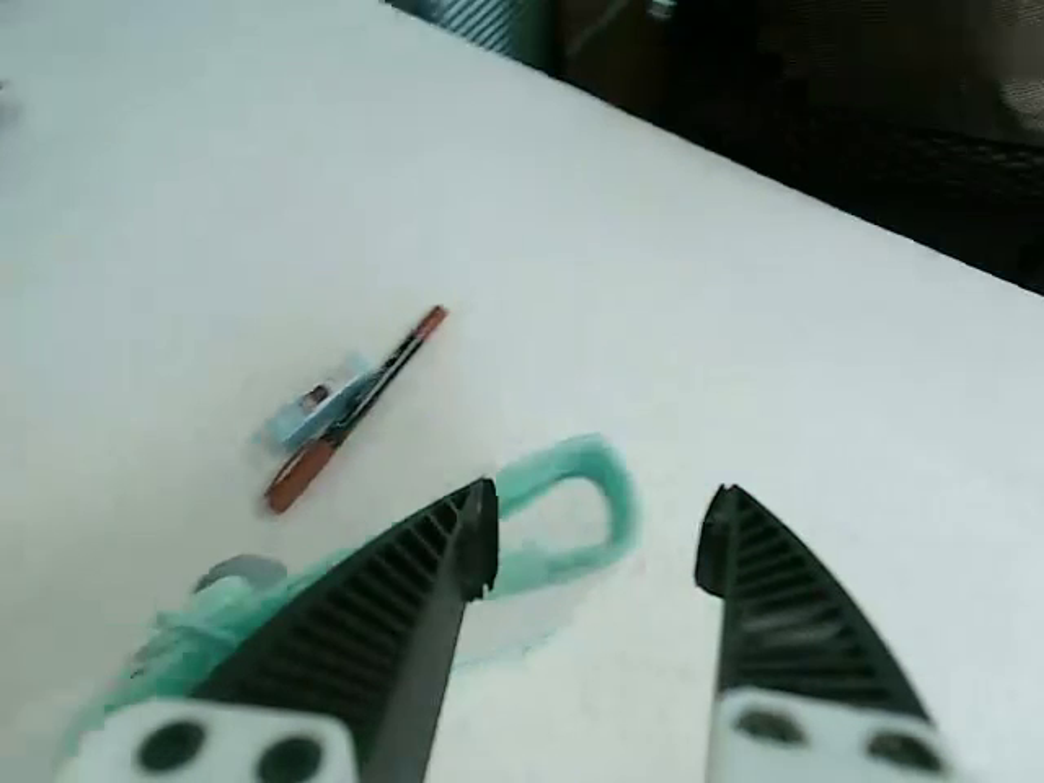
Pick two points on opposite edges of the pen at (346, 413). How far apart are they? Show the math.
Actual size ≈ 14.1 cm
Edges: (269, 508), (433, 307)
Size in pixels = √((433 − 269)² + (508 − 307)²) = 259 px
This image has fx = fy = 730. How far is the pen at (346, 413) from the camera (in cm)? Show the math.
Depth = focal length × actual size / size in pixels = 730 × 14.1 / 259 = 39.7 cm
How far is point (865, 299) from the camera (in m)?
0.445
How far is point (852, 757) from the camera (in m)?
0.073
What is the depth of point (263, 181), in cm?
48.2
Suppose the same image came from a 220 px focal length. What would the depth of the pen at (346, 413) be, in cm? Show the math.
Depth = focal length × actual size / size in pixels = 220 × 14.1 / 259 = 12.0 cm
